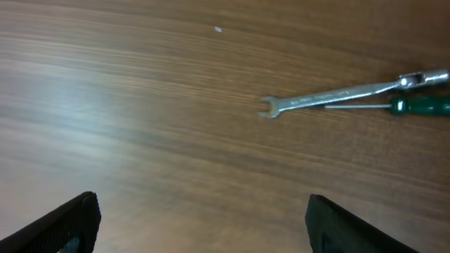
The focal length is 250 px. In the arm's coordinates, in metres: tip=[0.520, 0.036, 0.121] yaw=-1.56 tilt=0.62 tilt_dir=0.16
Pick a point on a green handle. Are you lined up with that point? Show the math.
Green handle: pixel (423, 106)
Going straight down, the gripper lands at: (218, 179)
Error right in the picture ≈ 0.170 m
Error up in the picture ≈ 0.061 m
Picture right, in the arm's axes = (cos(yaw), sin(yaw)) = (cos(-1.56), sin(-1.56)) = (0.011, -1.000)
Picture up, in the arm's axes = (-sin(yaw), cos(yaw)) = (1.000, 0.011)
Move = error right × picture right + error up × picture up = 0.170 × (0.011, -1.000) + 0.061 × (1.000, 0.011) = (0.063, -0.169) m
Goal = tip + move = (0.520, 0.036) + (0.063, -0.169) = (0.583, -0.133) m
Distance to move = √(0.063² + (-0.169)²) = 0.180 m
Lined up (within 0.02 m)? 0.180 ≥ 0.02, so no
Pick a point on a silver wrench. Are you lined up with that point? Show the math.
Silver wrench: pixel (416, 80)
Going straight down, the gripper lands at: (218, 179)
Error right in the picture ≈ 0.167 m
Error up in the picture ≈ 0.083 m
Picture right, in the arm's axes = (cos(yaw), sin(yaw)) = (cos(-1.56), sin(-1.56)) = (0.011, -1.000)
Picture up, in the arm's axes = (-sin(yaw), cos(yaw)) = (1.000, 0.011)
Move = error right × picture right + error up × picture up = 0.167 × (0.011, -1.000) + 0.083 × (1.000, 0.011) = (0.085, -0.166) m
Goal = tip + move = (0.520, 0.036) + (0.085, -0.166) = (0.605, -0.130) m
Distance to move = √(0.085² + (-0.166)²) = 0.186 m
Lined up (within 0.02 m)? 0.186 ≥ 0.02, so no
